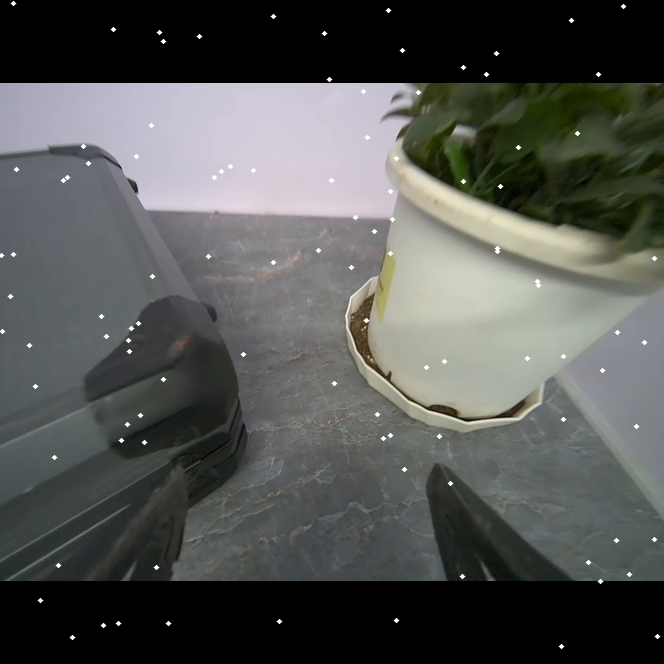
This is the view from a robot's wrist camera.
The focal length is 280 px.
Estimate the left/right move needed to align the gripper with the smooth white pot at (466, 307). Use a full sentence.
To line the gripper up with the smooth white pot at (466, 307), it needs to move 8.4 cm right.

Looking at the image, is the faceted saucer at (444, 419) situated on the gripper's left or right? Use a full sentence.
Measured against the claw, the faceted saucer at (444, 419) lies right.

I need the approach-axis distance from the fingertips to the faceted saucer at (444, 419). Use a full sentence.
The faceted saucer at (444, 419) lies ahead of the gripper tips, along the gripper axis, by 8.3 cm.

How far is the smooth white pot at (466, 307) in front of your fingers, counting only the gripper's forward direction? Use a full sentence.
Along the gripper's pointing direction, the smooth white pot at (466, 307) lies ahead of the fingertips by 7.4 cm.

